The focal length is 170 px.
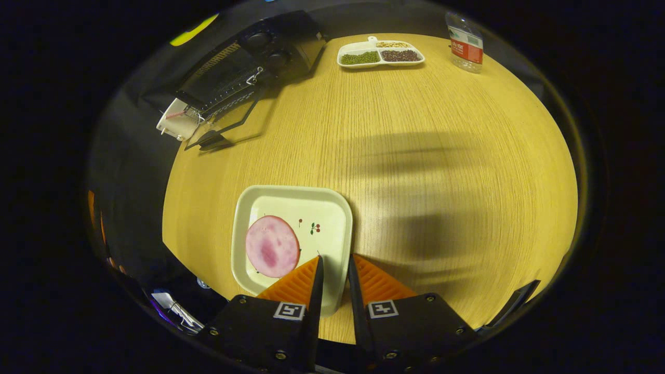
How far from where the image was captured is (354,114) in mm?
195

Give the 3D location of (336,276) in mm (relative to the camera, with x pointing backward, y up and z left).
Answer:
(-148, -98, -3)

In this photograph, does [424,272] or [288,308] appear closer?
[288,308]

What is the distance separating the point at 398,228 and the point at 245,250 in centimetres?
19.1

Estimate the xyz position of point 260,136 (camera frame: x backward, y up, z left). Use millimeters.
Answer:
(-243, 102, 121)

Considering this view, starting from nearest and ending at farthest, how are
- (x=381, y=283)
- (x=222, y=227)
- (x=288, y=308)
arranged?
(x=288, y=308) < (x=381, y=283) < (x=222, y=227)

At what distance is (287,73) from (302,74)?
0.031 meters

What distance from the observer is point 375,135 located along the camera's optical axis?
0.586ft

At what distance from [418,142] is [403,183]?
0.058 metres

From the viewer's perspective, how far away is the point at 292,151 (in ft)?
0.692

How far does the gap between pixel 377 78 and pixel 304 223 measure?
265mm

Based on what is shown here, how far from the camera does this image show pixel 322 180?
18.5 centimetres

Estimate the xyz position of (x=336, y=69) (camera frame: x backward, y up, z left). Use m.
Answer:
(-0.235, 0.263, -0.005)

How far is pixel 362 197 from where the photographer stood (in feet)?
0.548

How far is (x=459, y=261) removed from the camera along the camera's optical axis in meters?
0.118

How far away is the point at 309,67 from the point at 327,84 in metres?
0.069

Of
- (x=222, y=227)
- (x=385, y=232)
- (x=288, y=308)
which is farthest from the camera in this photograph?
(x=222, y=227)

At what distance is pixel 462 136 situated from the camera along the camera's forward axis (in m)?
0.144

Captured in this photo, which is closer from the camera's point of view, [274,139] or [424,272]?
[424,272]

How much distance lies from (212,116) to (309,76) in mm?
292

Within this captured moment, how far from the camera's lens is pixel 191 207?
11.09 inches

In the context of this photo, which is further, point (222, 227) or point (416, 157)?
point (222, 227)

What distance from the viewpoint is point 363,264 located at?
0.411ft
